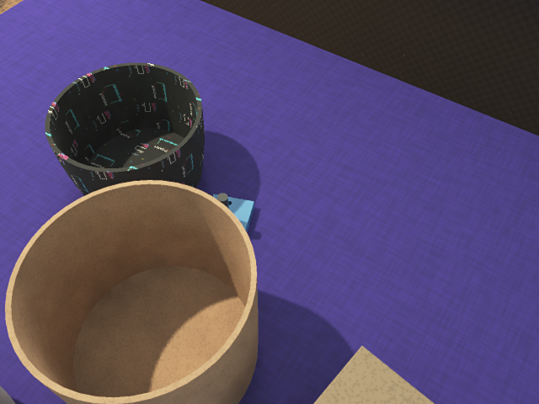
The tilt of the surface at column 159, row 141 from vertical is 90°.
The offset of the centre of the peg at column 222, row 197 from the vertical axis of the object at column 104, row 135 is 0.131 m.
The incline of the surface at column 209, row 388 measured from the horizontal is 89°.
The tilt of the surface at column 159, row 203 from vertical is 1°.
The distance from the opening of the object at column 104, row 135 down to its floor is 0.091 m.
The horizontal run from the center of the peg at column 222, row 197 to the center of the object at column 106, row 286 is 0.146 m.
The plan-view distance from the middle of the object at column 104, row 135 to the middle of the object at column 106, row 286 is 0.223 m.
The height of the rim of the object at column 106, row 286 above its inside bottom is 0.133 m.
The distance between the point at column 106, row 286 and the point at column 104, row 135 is 0.211 m.
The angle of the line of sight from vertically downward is 36°.
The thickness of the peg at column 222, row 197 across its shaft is 0.011 m.
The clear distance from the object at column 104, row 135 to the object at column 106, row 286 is 0.054 m.
